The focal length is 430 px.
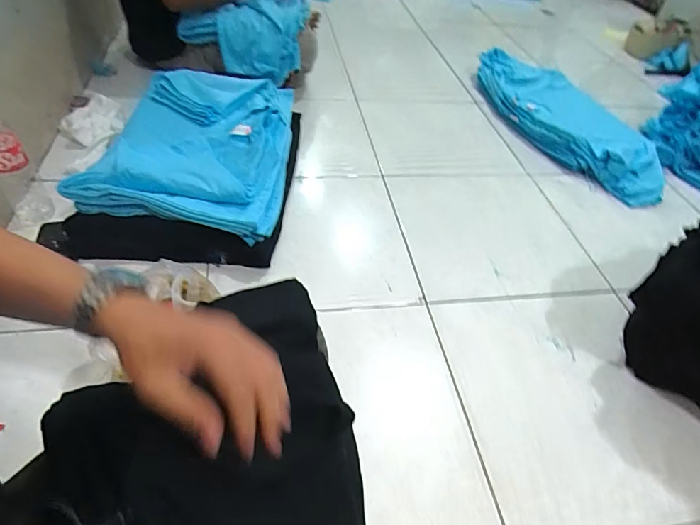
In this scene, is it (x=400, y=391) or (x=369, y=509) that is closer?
(x=369, y=509)

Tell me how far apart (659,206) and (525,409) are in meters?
0.720

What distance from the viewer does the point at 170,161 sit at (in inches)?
32.41

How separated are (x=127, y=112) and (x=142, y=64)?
0.353 m

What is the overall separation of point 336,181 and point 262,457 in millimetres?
716

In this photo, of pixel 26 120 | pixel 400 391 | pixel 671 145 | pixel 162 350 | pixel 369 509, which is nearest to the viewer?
pixel 162 350

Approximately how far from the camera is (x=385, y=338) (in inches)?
28.93

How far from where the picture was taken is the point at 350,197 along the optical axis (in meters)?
0.971

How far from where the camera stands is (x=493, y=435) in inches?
24.88

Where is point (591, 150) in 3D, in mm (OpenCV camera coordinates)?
(609, -282, 1081)

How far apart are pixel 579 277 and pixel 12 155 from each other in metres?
1.065

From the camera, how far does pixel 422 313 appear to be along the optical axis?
77.3cm

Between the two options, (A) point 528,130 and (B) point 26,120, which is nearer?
(B) point 26,120

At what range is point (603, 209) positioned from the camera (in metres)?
1.004

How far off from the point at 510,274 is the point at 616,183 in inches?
17.99

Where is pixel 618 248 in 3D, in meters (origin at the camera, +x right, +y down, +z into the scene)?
(0.592, -0.031, 0.942)

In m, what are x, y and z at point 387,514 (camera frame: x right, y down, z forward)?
(0.049, 0.326, 0.554)

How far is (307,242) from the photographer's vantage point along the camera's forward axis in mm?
890

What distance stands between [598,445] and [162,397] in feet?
2.053

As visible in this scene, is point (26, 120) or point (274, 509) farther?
point (26, 120)

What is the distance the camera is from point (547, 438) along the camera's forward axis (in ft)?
2.096

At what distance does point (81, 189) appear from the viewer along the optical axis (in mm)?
727

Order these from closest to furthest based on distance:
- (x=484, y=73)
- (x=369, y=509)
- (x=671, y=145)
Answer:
(x=369, y=509) → (x=671, y=145) → (x=484, y=73)
